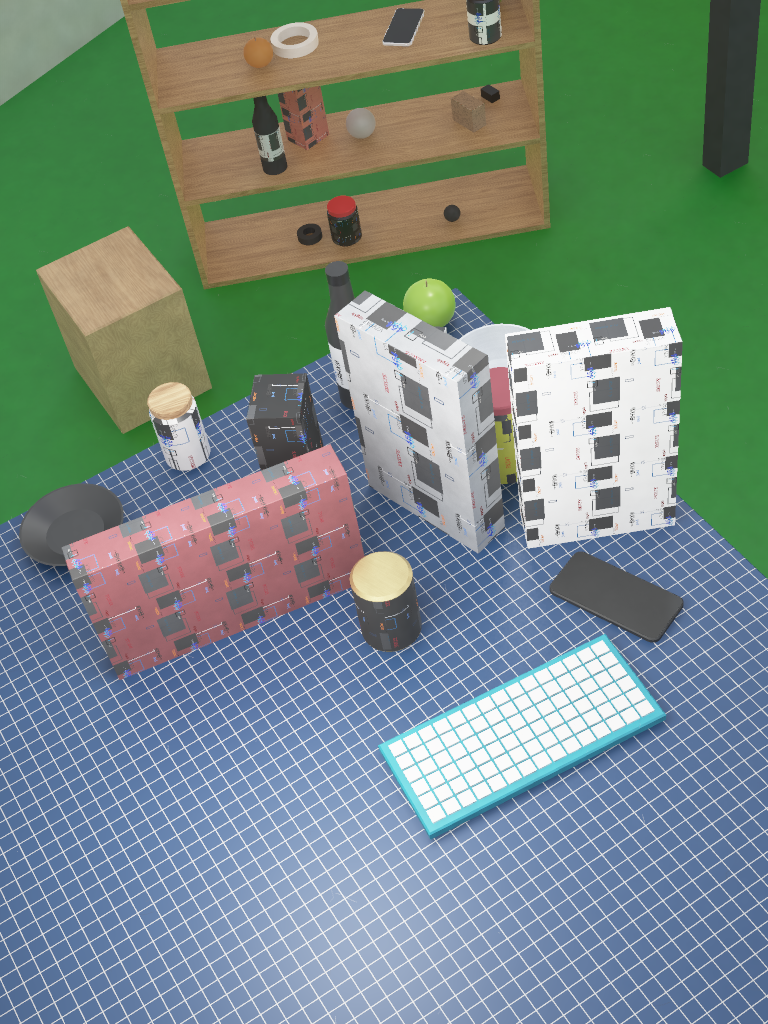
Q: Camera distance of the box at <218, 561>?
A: 1.70 m
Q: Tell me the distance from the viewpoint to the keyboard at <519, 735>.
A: 1.64 m
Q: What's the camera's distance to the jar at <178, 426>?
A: 1.92 m
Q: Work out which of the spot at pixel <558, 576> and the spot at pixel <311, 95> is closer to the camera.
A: the spot at pixel <558, 576>
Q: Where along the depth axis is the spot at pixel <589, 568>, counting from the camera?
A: 1.79 m
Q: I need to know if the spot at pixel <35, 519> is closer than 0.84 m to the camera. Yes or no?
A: no
